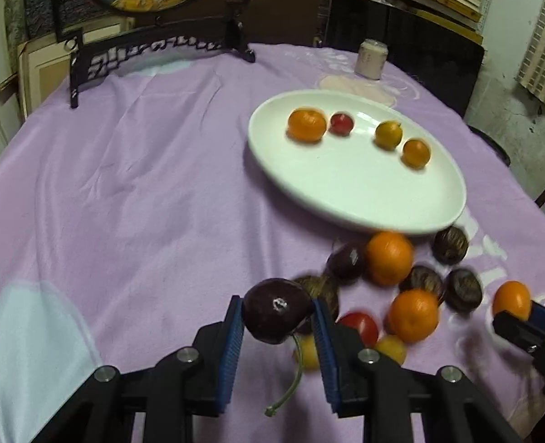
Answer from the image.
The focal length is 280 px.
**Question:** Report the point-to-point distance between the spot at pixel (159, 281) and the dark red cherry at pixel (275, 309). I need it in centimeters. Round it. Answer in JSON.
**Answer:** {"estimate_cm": 12}

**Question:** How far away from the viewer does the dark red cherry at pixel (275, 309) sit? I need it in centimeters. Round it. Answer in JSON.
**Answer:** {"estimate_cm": 10}

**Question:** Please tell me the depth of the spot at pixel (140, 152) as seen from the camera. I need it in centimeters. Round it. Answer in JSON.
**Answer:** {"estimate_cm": 28}

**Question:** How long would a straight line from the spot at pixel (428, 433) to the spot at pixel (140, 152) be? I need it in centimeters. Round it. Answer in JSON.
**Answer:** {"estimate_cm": 32}

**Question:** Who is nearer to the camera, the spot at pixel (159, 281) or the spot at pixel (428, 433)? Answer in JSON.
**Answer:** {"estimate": "spot at pixel (428, 433)"}

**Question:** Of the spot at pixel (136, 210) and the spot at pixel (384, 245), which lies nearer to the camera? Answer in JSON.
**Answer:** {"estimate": "spot at pixel (384, 245)"}

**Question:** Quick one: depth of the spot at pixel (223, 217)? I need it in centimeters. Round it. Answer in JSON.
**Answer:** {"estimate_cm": 23}

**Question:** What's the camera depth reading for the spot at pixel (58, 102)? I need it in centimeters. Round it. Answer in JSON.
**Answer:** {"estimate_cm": 38}

